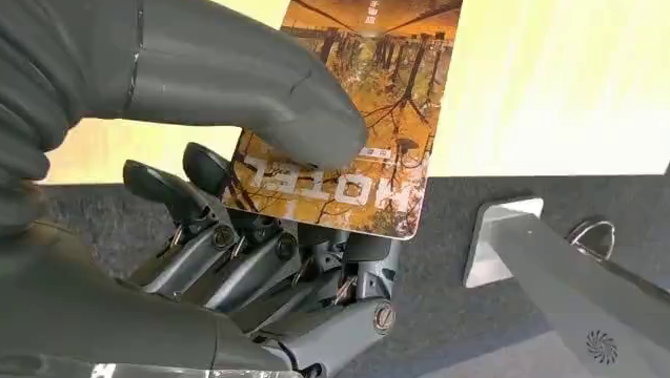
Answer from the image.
**Question:** camera to the point at (648, 33) longer than camera to the point at (582, 301)? Write 1 for yes and 0 for no.
**Answer:** 0

**Question:** camera to the point at (223, 146) longer than camera to the point at (501, 20)? Write 1 for yes and 0 for no.
**Answer:** 0

**Question:** camera to the point at (549, 296) longer than camera to the point at (651, 122)? Write 1 for yes and 0 for no.
**Answer:** 1

**Question:** How far are the point at (582, 301) and the point at (445, 128) from each other? Reply in plain English.
**Answer:** The segment joining the point at (582, 301) and the point at (445, 128) has a length of 117.4 centimetres.

**Question:** Quick one: depth of the point at (445, 128)? Reply in plain English.
**Answer:** The range from the camera to the point at (445, 128) is 28.9 centimetres.

